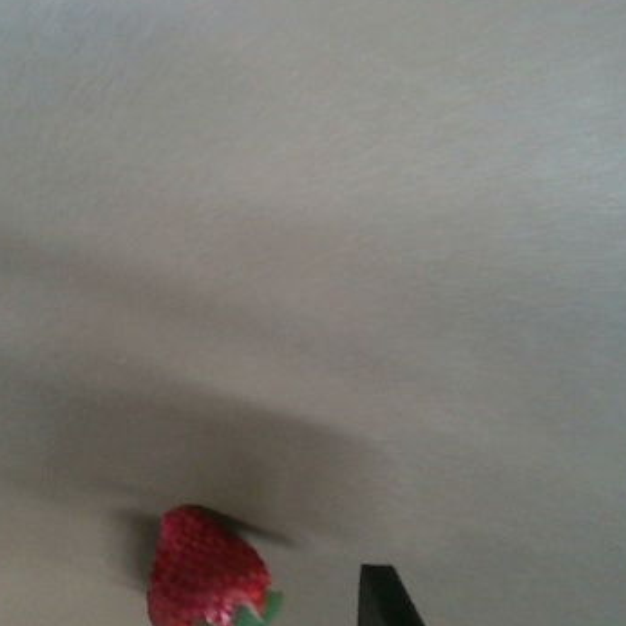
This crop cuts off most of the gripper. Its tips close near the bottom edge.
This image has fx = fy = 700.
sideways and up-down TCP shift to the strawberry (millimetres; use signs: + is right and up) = [8, 1]
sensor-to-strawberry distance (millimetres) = 168
